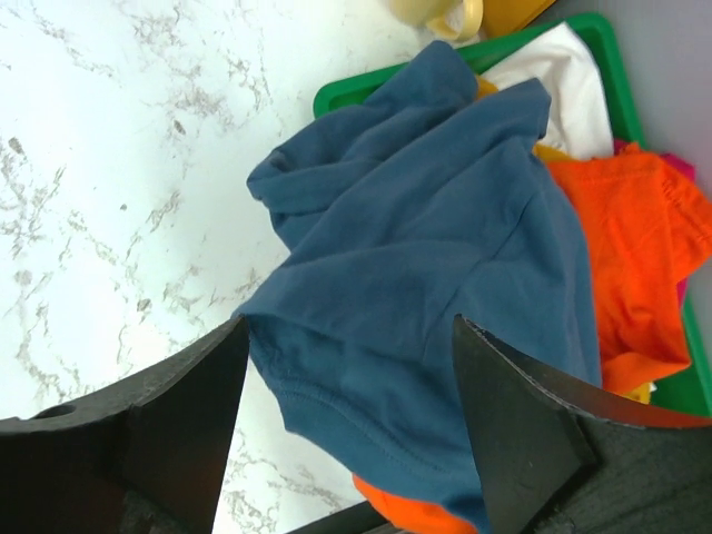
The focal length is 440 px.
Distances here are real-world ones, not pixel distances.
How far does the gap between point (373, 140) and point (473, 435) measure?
202 millimetres

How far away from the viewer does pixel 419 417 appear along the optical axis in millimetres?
191

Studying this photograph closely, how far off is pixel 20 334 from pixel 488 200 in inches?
14.67

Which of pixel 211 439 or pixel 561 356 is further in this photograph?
pixel 561 356

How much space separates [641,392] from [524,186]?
23.4cm

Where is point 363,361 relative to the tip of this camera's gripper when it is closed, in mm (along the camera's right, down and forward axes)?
(6, 21, 45)

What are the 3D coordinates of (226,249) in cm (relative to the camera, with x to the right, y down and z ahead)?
(-10.7, -1.6, 36.7)

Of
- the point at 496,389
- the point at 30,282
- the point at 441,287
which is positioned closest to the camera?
the point at 496,389

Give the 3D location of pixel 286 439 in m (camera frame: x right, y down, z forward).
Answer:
(-0.058, 0.149, 0.374)

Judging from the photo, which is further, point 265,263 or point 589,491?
point 265,263

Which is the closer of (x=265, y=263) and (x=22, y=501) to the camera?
(x=22, y=501)

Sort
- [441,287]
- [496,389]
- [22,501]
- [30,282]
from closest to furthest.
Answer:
[22,501] → [496,389] → [441,287] → [30,282]

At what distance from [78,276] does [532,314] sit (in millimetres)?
344

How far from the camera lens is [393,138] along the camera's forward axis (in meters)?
0.279

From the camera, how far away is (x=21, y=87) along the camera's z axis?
1.137 ft

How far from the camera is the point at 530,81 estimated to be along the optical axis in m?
0.273

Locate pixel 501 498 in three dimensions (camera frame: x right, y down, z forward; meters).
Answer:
(0.035, 0.054, 0.101)

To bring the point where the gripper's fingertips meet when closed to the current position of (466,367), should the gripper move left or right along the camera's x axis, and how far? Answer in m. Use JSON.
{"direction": "right", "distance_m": 0.036}

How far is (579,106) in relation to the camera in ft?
1.117

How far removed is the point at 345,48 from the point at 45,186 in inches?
10.84

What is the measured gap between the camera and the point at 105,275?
35.5 cm

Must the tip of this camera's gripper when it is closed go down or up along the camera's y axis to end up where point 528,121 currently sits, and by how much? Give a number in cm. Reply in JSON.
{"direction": "up", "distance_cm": 11.0}

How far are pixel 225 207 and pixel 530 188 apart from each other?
0.241 meters

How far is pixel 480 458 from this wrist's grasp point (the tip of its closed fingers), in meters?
0.057

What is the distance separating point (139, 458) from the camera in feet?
0.245

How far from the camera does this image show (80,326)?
35.3 centimetres

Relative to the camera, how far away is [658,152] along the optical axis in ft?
1.116
